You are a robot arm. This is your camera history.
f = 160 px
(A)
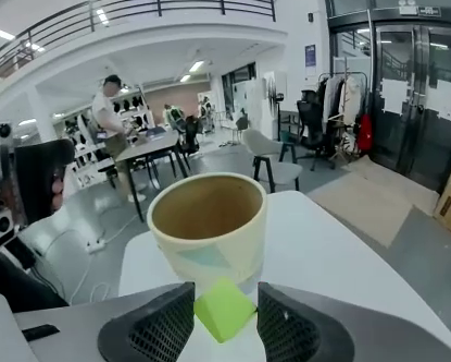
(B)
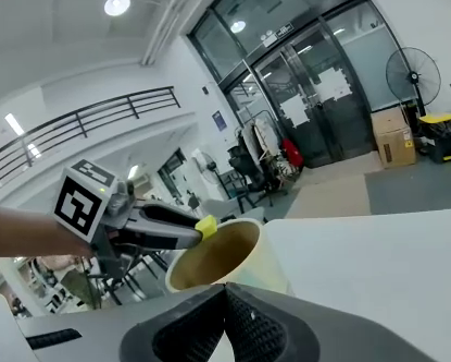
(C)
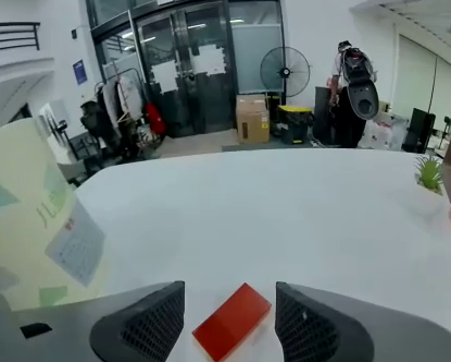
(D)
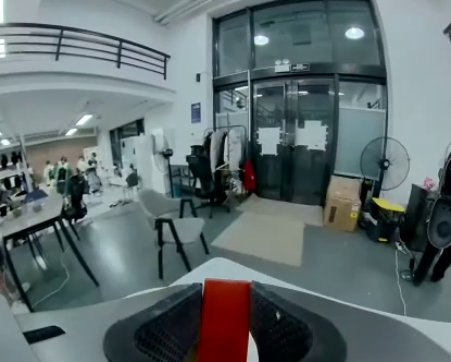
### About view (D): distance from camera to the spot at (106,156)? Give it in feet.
roughly 15.8 ft

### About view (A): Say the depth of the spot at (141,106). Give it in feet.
roughly 10.8 ft

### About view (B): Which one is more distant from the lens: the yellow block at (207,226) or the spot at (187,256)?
the spot at (187,256)

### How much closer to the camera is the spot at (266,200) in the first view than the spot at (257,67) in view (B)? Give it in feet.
9.5 ft

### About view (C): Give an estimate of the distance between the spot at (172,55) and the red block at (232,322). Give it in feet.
roughly 11.8 ft

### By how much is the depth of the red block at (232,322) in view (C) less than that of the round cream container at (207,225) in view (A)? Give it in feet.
0.8 ft

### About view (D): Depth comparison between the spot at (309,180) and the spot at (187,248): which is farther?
the spot at (309,180)

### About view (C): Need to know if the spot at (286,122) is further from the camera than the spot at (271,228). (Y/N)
Y

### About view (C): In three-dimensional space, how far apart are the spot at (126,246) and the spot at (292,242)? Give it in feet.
roughly 0.7 ft

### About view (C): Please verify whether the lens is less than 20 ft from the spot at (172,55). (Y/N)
Y

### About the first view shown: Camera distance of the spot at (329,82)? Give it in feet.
roughly 8.0 ft

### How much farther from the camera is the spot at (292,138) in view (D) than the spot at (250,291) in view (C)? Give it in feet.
9.5 ft

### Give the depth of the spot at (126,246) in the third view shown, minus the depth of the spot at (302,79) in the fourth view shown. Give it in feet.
-8.3 ft

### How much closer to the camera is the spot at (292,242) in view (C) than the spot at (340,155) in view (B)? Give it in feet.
8.6 ft

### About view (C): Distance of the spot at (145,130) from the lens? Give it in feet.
roughly 9.3 ft

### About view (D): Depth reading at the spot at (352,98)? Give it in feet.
roughly 7.8 ft

